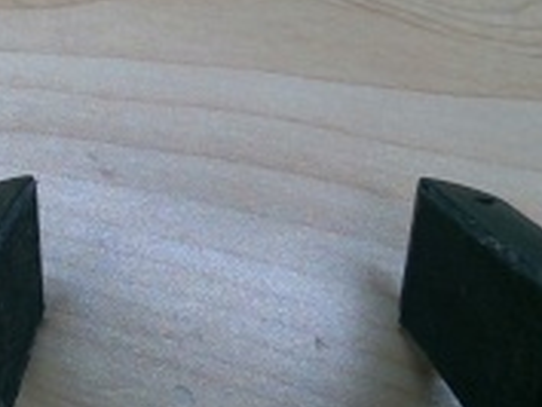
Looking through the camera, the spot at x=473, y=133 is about 13.5 centimeters away.
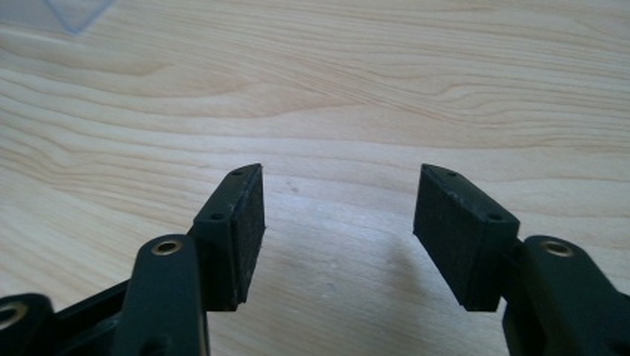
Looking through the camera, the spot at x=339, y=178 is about 13.9 centimeters away.
